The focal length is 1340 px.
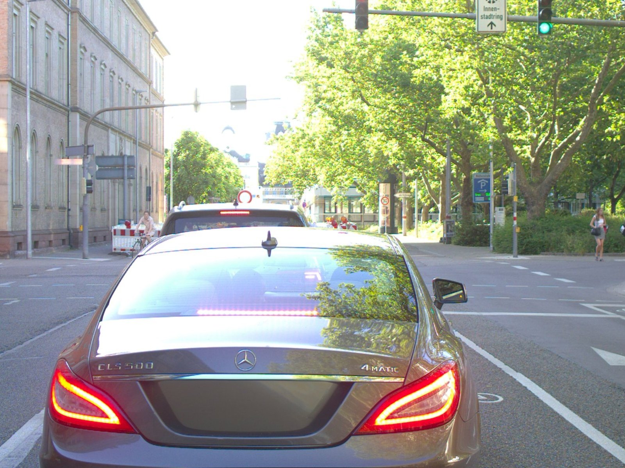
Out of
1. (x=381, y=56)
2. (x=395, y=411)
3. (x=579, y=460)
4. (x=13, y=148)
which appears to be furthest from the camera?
(x=381, y=56)

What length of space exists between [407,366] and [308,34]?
6672 centimetres

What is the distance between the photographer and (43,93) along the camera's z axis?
48.3 meters

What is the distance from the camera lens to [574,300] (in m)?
24.6

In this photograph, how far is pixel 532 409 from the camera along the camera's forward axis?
34.7 ft

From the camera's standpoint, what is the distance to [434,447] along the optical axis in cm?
495

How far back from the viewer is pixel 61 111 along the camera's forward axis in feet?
170

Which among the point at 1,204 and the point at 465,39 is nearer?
the point at 1,204

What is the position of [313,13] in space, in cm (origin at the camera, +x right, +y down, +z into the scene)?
(6, -1162, 7105)

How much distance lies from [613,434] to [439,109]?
188 feet

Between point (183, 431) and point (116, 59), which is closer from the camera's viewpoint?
point (183, 431)

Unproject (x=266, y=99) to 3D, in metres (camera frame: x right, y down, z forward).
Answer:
(-1.66, -4.77, 47.73)

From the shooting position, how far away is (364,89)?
232 ft

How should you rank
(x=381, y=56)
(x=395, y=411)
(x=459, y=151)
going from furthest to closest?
(x=459, y=151) > (x=381, y=56) > (x=395, y=411)

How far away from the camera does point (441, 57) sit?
185 feet

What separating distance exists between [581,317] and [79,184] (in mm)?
38087

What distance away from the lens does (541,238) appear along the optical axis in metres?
51.2

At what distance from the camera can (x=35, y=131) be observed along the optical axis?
154ft

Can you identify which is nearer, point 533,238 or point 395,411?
point 395,411

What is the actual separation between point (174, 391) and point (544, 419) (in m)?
5.61

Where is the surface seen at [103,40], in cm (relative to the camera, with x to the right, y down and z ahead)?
(-954, -876, 6086)

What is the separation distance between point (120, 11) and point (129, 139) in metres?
6.84

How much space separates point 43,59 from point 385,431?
45.8m
